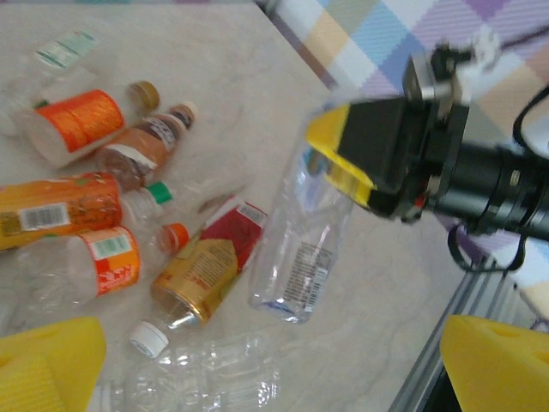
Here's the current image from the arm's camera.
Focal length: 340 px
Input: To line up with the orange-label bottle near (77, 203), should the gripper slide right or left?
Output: left
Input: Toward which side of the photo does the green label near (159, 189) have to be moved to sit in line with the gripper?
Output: right
